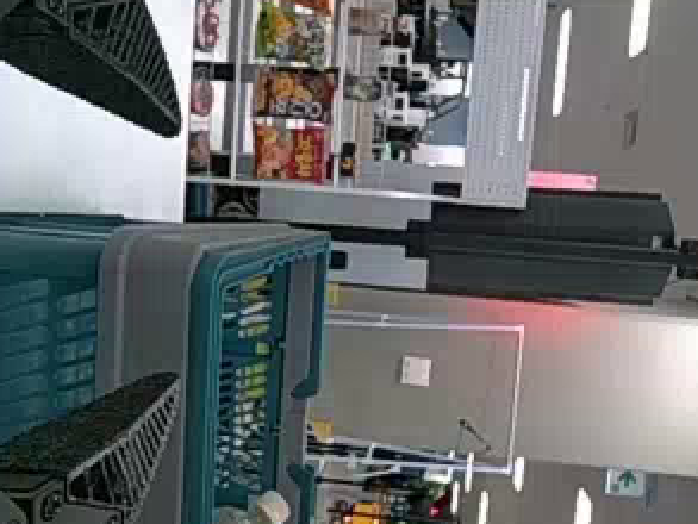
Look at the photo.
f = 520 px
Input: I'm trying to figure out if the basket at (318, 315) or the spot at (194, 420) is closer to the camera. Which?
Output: The spot at (194, 420), by the look of it.
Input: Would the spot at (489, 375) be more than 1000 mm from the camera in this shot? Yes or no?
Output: yes
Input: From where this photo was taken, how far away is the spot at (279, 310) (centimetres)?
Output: The camera is 55.3 cm from the spot at (279, 310).
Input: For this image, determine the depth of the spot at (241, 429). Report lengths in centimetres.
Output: Approximately 56.9 cm.
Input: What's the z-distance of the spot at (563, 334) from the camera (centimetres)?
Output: I'd estimate 216.0 cm.
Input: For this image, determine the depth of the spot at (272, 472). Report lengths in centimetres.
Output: It's 57.1 cm away.
